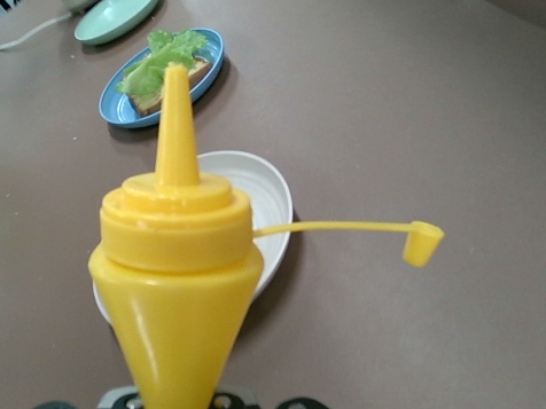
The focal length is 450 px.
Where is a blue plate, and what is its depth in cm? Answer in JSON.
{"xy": [117, 111], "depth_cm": 62.3}
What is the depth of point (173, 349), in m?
0.105
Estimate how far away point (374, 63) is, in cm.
46.8
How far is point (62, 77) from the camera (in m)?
0.849
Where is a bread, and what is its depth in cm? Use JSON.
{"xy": [148, 104], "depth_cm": 57.9}
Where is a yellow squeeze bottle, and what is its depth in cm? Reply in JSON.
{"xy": [177, 260], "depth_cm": 10.4}
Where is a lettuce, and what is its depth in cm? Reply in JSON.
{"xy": [143, 77], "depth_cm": 58.2}
